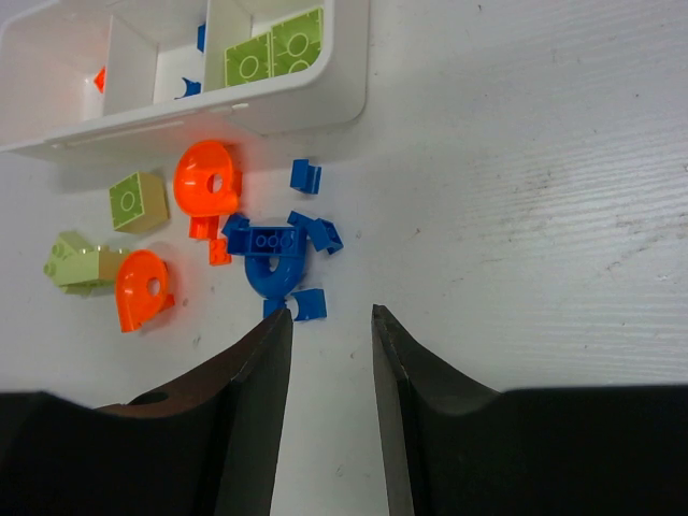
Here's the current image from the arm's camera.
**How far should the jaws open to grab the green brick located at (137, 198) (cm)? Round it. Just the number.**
4

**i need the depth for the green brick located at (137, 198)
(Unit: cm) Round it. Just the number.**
28

